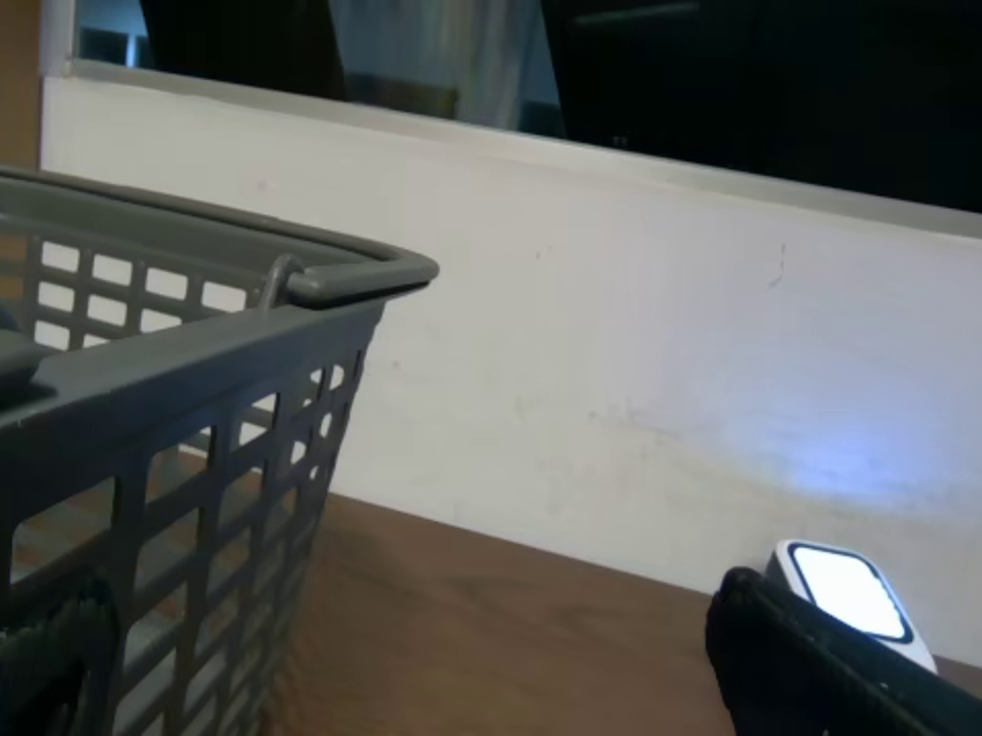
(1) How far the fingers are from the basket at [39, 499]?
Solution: 5.1 cm
